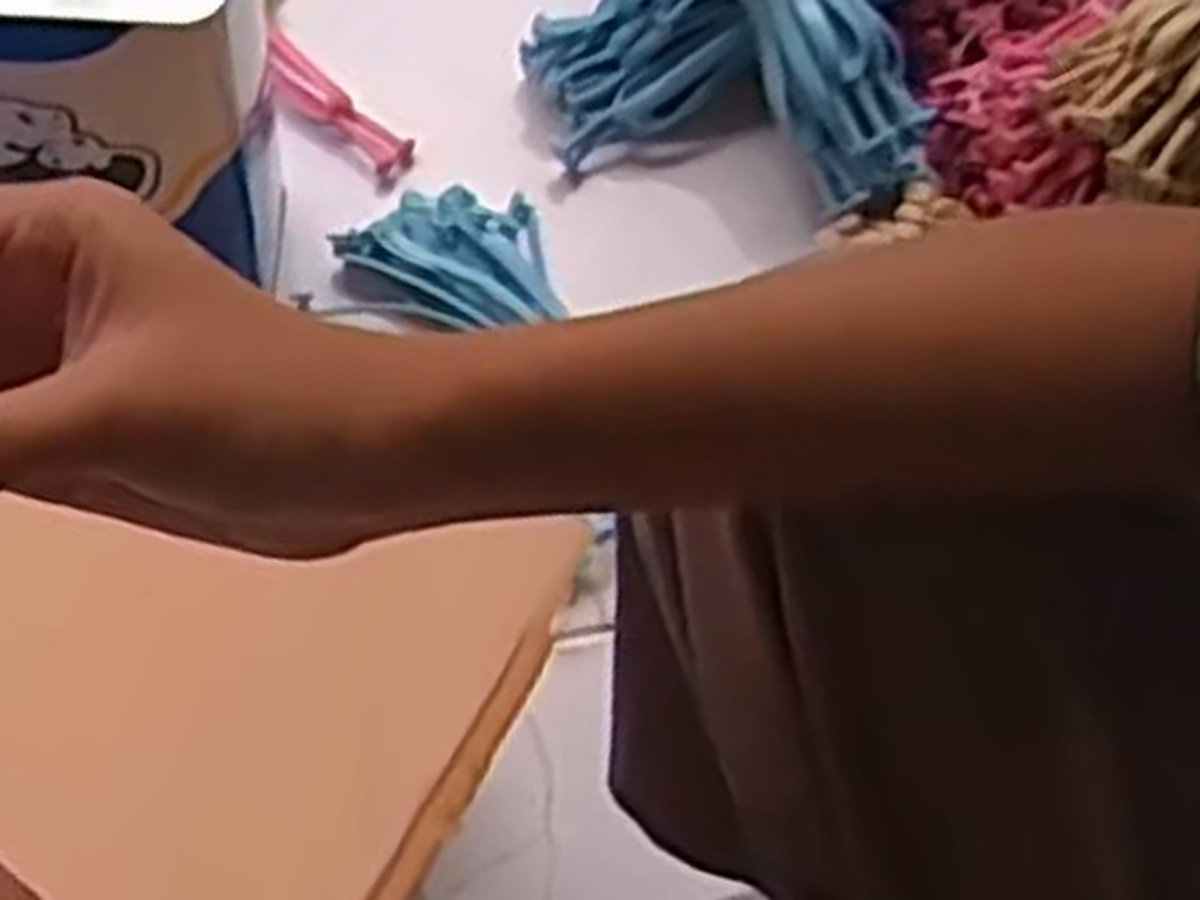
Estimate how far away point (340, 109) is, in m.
0.857
